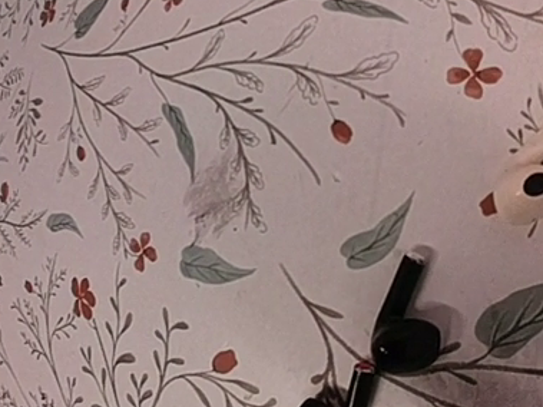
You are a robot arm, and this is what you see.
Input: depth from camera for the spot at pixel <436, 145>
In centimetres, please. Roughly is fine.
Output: Around 13 centimetres
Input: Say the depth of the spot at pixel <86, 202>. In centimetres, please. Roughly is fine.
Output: Around 21 centimetres
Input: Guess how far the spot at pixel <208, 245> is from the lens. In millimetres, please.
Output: Around 166 millimetres
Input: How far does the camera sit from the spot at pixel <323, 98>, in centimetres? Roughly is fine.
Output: Around 15 centimetres
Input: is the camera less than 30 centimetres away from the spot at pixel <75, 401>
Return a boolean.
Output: True
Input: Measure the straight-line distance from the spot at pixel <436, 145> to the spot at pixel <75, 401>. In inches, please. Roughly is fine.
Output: Around 8 inches
